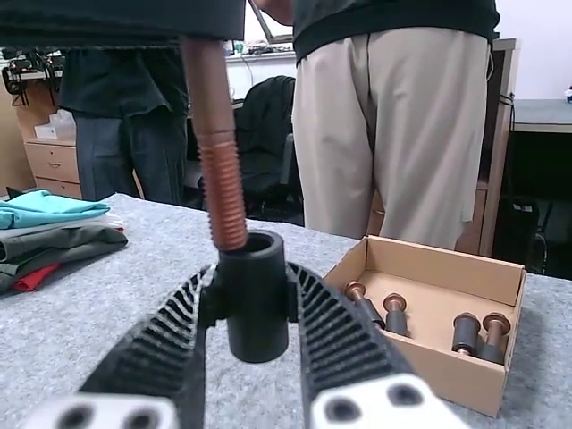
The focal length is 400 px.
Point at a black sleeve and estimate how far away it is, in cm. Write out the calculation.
Pixel: (256, 296)
Opposite edges: (249, 231), (249, 362)
Apparent span = 362 - 231 = 131 px
Actual span ≈ 4.2 cm
Distance from the camera = focal length × actual span / apparent span = 400 × 4.2 / 131 = 12.8 cm
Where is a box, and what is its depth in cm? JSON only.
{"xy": [438, 357], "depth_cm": 27.2}
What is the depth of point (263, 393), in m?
0.298
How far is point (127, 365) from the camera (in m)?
0.087
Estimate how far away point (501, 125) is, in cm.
95.7
